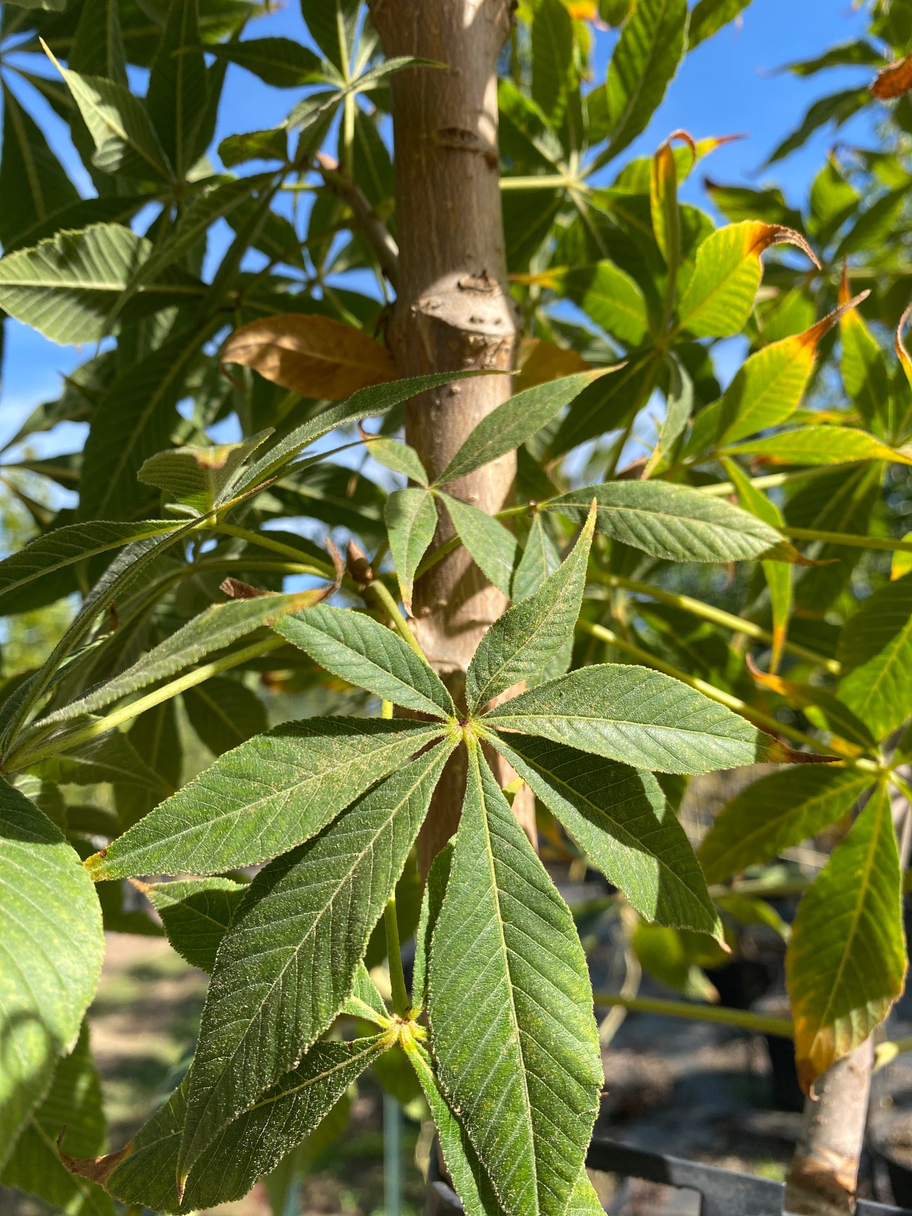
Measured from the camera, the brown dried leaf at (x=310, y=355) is 49 centimetres away.
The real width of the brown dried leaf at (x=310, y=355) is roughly 3 centimetres.
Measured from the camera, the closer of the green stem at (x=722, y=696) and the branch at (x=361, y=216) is the green stem.
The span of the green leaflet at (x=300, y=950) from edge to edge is 4 centimetres.
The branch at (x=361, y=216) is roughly 1 centimetre across.
